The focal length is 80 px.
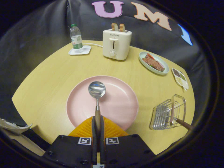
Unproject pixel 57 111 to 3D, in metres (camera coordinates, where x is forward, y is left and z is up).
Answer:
(0.188, 0.174, -0.101)

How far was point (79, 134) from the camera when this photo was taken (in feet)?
0.223

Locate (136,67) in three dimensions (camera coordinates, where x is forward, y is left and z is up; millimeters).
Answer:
(365, -126, 94)

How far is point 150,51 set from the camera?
0.583 m

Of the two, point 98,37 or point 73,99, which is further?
point 98,37

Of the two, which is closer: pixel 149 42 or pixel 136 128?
pixel 136 128

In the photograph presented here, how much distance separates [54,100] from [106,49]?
34.3 cm

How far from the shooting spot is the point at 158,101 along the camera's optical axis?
25.4 centimetres

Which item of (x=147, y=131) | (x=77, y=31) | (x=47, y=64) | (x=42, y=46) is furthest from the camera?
(x=42, y=46)

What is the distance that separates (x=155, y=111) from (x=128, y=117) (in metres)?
0.099

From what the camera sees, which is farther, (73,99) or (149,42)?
(149,42)

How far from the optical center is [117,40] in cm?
27.2

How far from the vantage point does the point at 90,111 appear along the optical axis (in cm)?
20.4

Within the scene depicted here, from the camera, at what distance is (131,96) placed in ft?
0.766

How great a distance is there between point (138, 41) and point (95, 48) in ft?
1.280

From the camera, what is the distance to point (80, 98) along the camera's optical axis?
22.0 cm

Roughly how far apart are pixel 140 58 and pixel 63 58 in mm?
441

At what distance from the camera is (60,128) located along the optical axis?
15.4 centimetres

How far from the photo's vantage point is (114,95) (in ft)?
0.795

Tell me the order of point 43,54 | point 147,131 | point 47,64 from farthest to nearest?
point 43,54
point 47,64
point 147,131

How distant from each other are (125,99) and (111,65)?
0.204 metres

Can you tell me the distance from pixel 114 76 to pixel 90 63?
0.141 metres

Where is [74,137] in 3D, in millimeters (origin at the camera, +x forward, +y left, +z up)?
(55, 37, -67)
